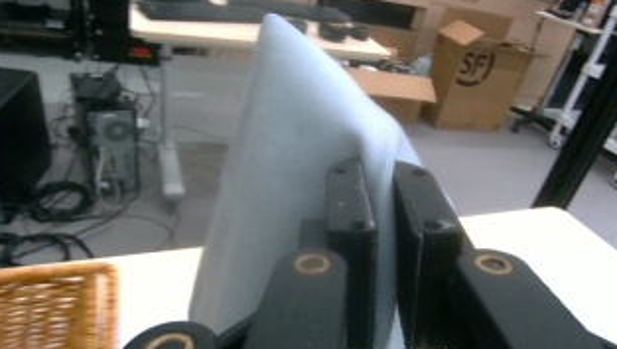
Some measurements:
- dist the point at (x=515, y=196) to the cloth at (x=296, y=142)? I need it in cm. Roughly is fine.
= 218
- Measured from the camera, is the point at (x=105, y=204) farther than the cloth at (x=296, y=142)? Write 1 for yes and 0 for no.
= 1
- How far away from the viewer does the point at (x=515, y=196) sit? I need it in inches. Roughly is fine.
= 80
